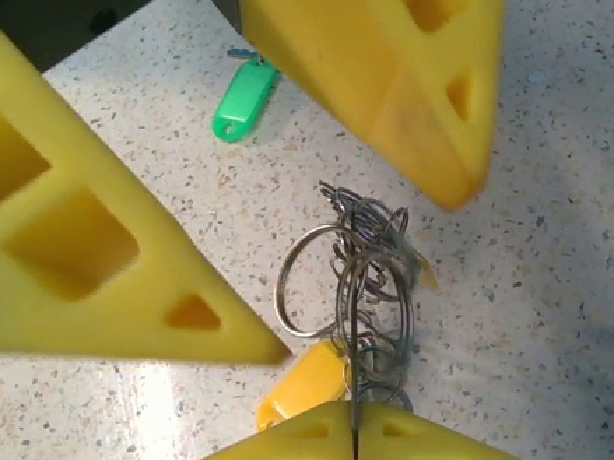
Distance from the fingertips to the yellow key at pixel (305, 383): 0.126 meters.
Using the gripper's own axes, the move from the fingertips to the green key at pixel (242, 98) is 0.054 meters left, 0.011 meters up and 0.198 meters forward.
